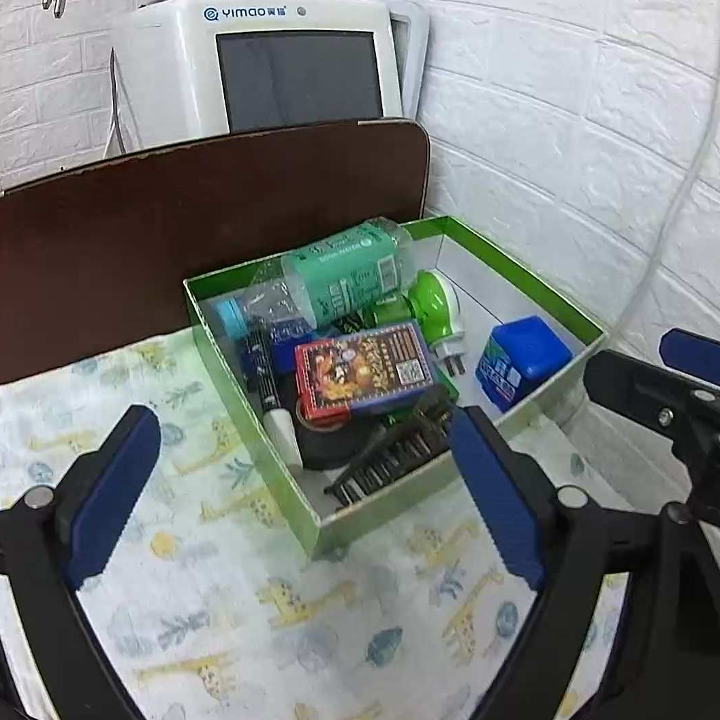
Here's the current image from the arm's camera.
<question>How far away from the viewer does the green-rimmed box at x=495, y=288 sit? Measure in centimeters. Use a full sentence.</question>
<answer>Seen from the camera, the green-rimmed box at x=495, y=288 lies at a depth of 37.3cm.</answer>
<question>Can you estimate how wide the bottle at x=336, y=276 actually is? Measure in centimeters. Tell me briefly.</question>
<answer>The estimated width of the bottle at x=336, y=276 is 5.7cm.</answer>
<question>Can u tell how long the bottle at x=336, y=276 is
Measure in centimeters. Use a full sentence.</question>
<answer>The true length of the bottle at x=336, y=276, not its pixel size, is 14.7cm.</answer>
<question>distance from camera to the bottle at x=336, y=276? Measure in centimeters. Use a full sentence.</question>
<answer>From the viewpoint of this photo, the bottle at x=336, y=276 is 28.7cm away.</answer>
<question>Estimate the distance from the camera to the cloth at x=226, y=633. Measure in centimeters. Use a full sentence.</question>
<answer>Looking through the camera, the cloth at x=226, y=633 is about 16.8cm away.</answer>
